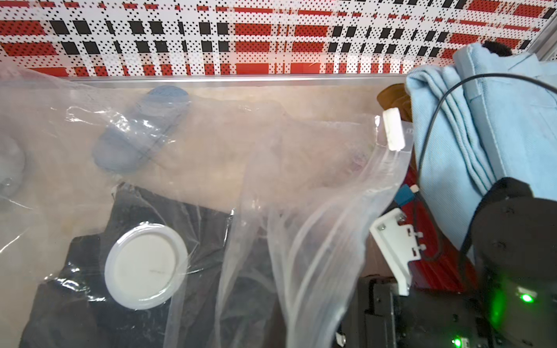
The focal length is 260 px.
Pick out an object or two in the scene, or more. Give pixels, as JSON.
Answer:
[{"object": "crinkly clear bag", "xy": [277, 168]}]

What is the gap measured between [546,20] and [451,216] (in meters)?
0.654

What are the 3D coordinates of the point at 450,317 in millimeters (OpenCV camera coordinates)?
(111, 87, 171)

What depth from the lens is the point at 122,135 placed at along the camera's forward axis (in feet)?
1.218

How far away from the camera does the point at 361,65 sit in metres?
0.587

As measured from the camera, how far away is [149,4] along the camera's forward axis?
1.384 feet

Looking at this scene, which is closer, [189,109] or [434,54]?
[189,109]

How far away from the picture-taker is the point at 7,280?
280 millimetres

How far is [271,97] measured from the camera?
48.4cm

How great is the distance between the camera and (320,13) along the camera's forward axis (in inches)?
18.97

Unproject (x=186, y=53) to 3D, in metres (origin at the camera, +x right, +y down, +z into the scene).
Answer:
(-0.177, -0.217, 0.502)

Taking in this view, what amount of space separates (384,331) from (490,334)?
2.32 inches

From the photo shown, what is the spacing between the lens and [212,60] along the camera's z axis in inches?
20.52

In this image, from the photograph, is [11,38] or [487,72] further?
[11,38]

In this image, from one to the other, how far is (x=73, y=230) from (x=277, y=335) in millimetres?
333

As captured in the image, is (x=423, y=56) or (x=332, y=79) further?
(x=423, y=56)

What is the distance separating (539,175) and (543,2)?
1.806ft

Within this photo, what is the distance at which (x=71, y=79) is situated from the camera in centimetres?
49.1
